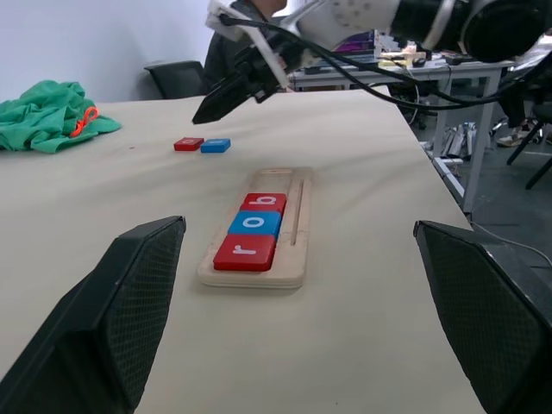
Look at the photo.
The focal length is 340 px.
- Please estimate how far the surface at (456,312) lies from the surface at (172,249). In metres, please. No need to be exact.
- 0.07 m
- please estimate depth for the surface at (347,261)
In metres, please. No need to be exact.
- 0.19 m
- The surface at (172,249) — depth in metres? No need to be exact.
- 0.09 m
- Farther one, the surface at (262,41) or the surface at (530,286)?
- The surface at (262,41)
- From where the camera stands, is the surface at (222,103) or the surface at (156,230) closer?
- The surface at (156,230)
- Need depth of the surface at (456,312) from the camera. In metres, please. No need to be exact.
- 0.08 m
